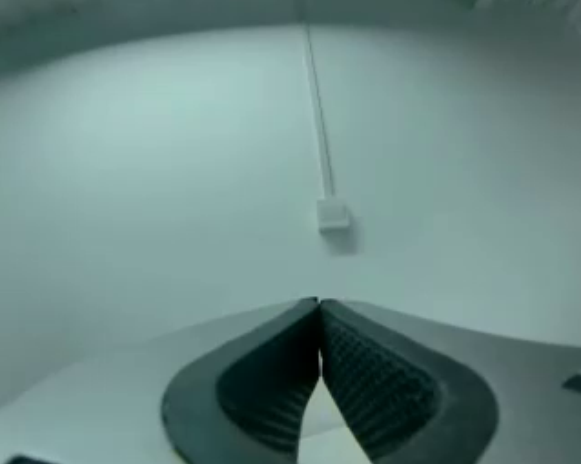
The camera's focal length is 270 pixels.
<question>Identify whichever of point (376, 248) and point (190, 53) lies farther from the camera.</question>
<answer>Point (190, 53)</answer>
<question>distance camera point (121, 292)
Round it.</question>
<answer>32 in</answer>
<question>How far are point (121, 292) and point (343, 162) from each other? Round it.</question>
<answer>32 in</answer>
